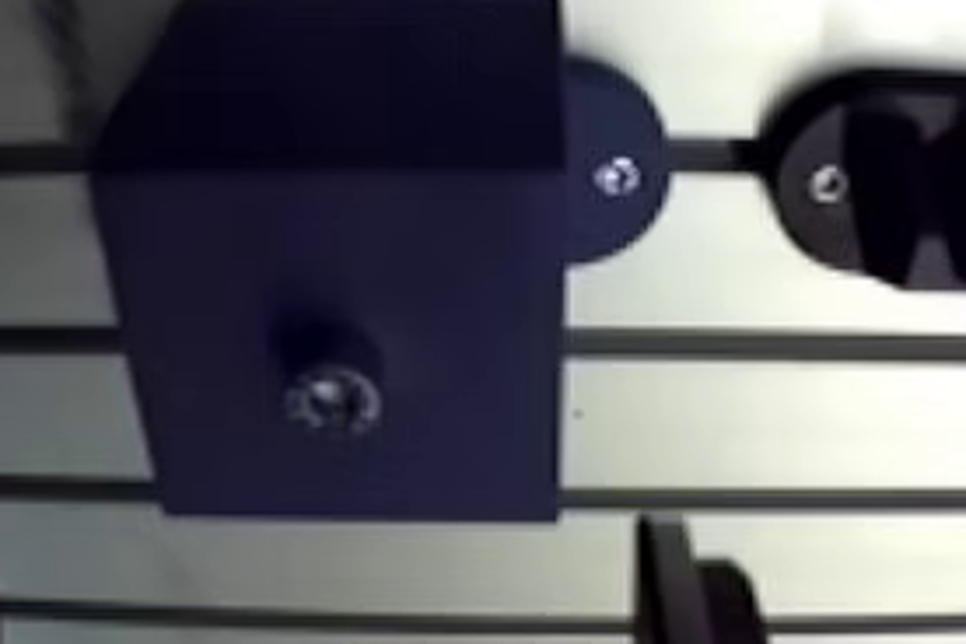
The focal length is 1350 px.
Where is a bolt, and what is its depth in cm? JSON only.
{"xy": [330, 397], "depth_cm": 22.0}
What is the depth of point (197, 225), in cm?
20.4
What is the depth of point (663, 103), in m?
0.267
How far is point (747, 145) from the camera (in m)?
0.279
